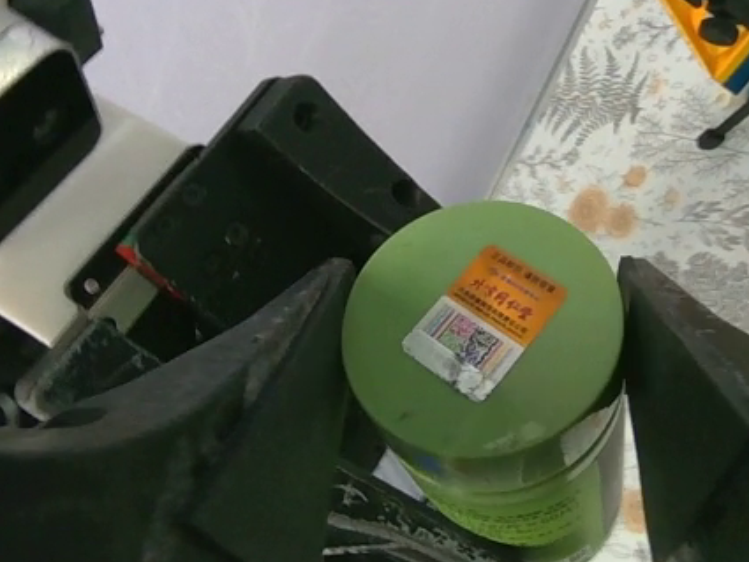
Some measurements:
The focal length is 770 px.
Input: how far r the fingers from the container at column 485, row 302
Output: around 0.02 metres
